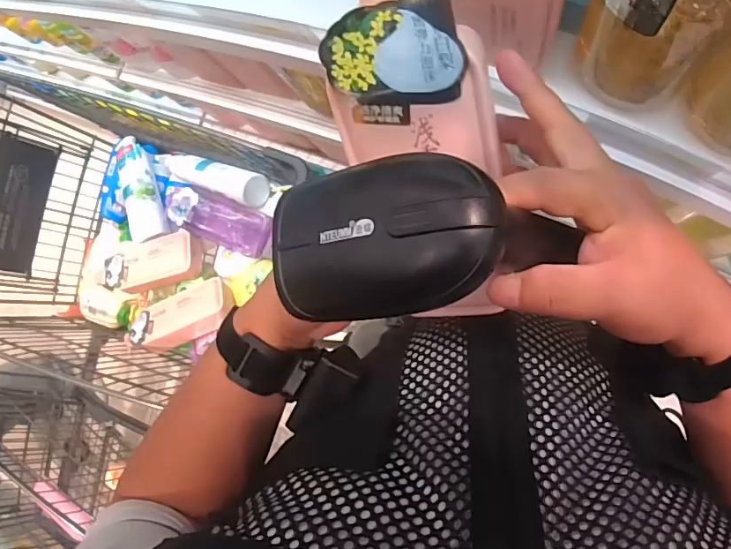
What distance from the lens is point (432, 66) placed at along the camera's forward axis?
0.781 feet

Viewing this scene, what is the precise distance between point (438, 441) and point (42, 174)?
37.55 inches

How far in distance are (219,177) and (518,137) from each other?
666 millimetres

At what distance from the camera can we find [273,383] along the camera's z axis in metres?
0.361

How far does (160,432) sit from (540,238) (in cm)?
28.7

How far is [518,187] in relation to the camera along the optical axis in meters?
0.234

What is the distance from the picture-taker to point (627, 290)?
8.65 inches

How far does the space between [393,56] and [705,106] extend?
9.25 inches

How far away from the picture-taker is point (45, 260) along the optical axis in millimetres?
965

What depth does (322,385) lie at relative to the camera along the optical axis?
0.355m

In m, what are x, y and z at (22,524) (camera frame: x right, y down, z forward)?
(-0.843, 0.611, 1.026)

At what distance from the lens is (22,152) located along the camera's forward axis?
851 millimetres

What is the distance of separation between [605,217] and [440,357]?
14.8cm

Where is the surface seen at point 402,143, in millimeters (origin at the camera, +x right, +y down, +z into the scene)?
(19, -66, 268)

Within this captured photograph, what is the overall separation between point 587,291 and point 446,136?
0.337 feet

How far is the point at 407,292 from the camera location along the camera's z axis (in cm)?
21.2

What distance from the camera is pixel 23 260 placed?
2.963 ft

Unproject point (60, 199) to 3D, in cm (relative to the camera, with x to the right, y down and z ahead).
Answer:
(-61.6, -15.0, 96.2)
